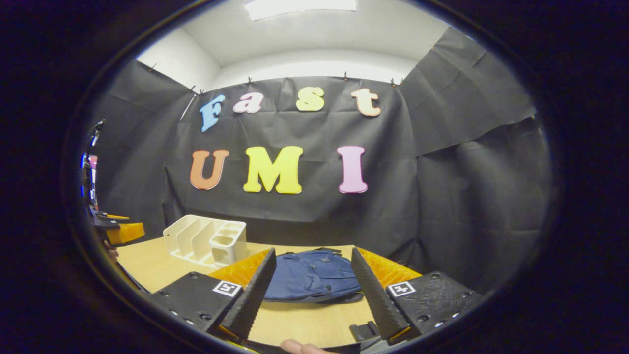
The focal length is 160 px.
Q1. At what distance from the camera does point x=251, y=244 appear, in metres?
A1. about 0.885 m

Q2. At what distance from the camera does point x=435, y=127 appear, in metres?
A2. about 0.593 m

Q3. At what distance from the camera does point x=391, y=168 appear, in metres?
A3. about 0.846 m

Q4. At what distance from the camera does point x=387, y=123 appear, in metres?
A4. about 0.835 m

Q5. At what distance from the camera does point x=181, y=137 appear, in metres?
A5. about 0.927 m

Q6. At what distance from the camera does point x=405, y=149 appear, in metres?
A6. about 0.810 m

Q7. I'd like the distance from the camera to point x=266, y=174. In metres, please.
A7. about 0.922 m

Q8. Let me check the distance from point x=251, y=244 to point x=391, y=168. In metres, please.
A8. about 0.972 m

